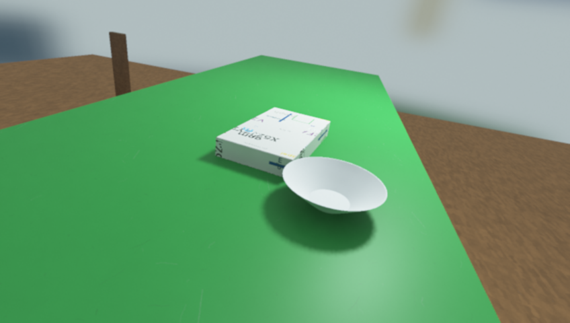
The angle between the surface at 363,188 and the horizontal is 40 deg.
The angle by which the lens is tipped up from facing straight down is 64 deg.
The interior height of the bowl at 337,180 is 2.6cm.
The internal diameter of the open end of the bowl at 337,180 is 10.7cm.
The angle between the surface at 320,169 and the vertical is 50 deg.
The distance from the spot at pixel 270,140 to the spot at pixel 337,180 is 10.3cm.
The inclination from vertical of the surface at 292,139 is 90 deg.
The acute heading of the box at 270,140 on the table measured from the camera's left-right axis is 68 deg.
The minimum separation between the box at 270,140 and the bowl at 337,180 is 0.5cm.
